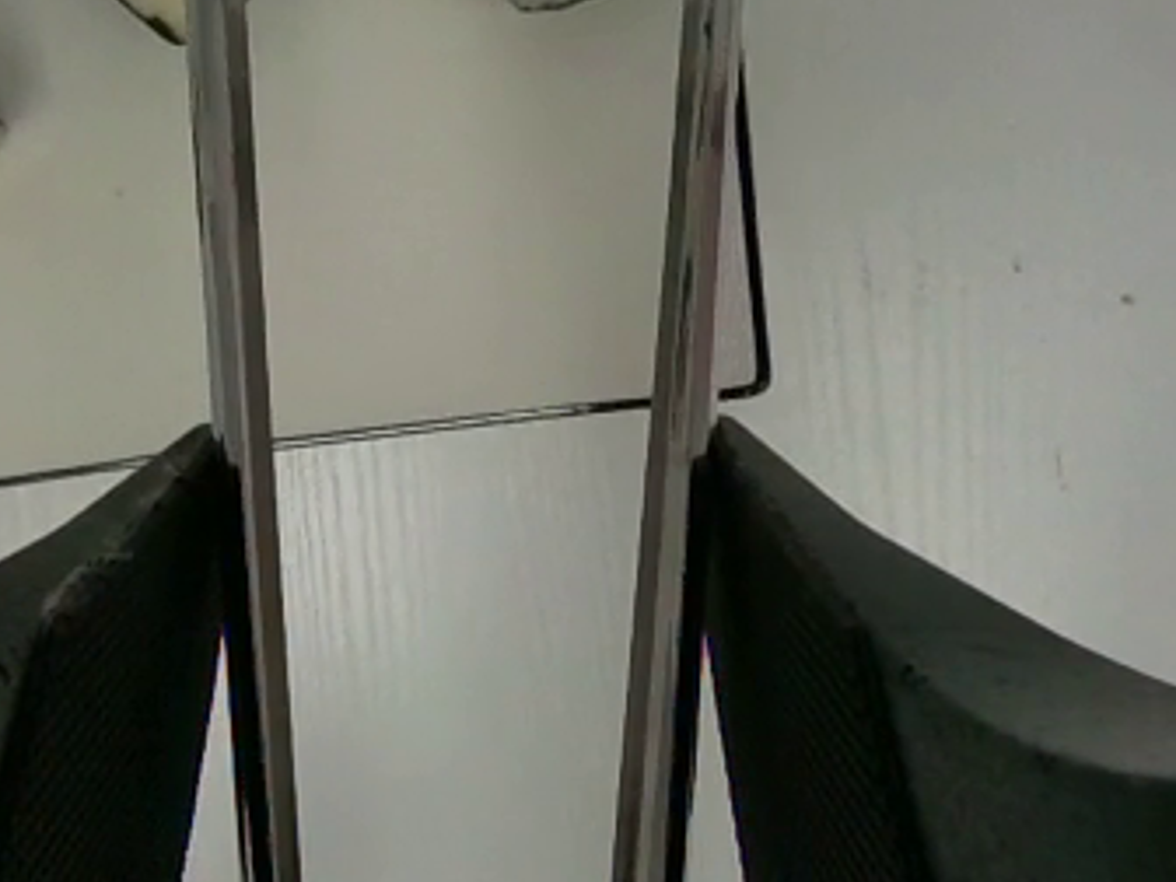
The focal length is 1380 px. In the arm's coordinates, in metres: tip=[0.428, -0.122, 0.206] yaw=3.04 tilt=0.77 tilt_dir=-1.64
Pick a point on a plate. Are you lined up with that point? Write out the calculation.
Plate: at (460, 152)
Going straight down, the gripper lands at: (483, 268)
Offset right in the image ≈ -0.006 m
Offset up in the image ≈ 0.029 m
Image right, in the arm's axes = (cos(yaw), sin(yaw)) = (cos(3.04), sin(3.04)) = (-0.995, 0.101)
Image up, in the arm's axes = (-sin(yaw), cos(yaw)) = (-0.101, -0.995)
Move = offset right × image right + offset up × image up = -0.006 × (-0.995, 0.101) + 0.029 × (-0.101, -0.995) = (0.003, -0.029) m
Goal = tip + move = (0.428, -0.122) + (0.003, -0.029) = (0.431, -0.151) m
Length of the move = √(0.003² + (-0.029)²) = 0.029 m
Lined up (within 0.02 m)? 0.029 ≥ 0.02, so no
